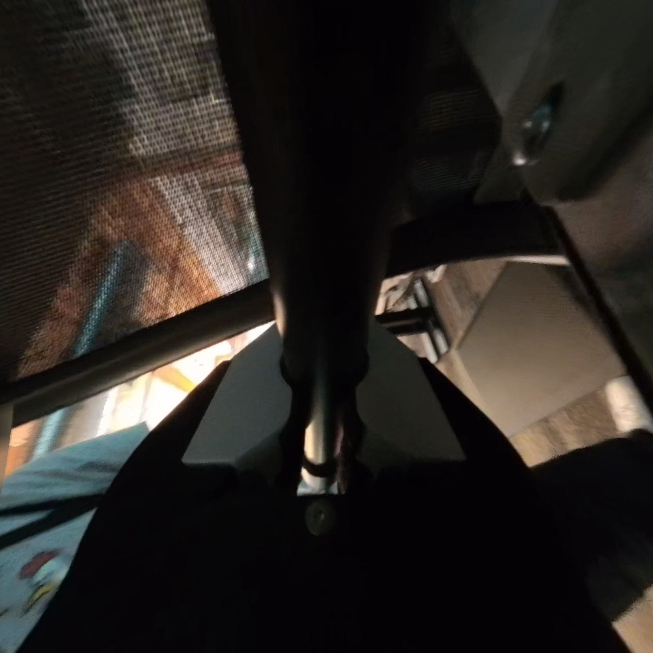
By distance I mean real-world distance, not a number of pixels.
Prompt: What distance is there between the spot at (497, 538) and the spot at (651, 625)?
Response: 1128 mm

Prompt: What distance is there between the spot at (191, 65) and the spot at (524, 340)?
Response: 1149 mm

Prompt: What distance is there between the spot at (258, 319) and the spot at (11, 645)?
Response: 413 mm

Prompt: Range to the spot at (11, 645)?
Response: 252 mm

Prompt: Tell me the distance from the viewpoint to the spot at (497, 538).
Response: 49 mm

